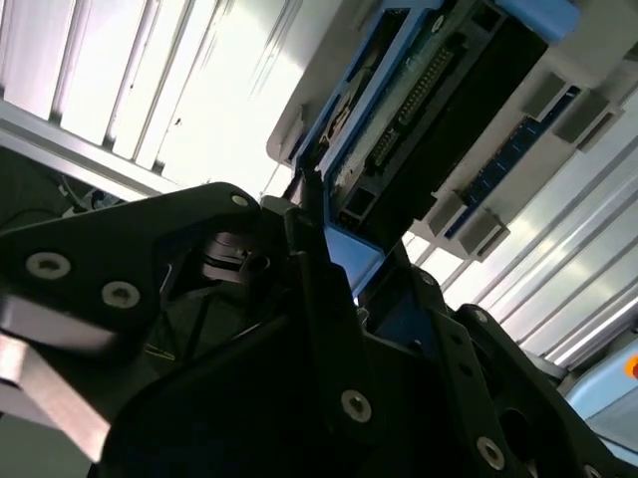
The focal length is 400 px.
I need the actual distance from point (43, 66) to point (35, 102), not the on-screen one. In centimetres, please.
2.8 cm.
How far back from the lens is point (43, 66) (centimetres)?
27.3 cm.
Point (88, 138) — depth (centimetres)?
30.1 cm.
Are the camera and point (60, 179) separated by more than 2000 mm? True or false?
False.
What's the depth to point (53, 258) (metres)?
0.065 m.
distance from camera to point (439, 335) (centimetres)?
9.4 cm.
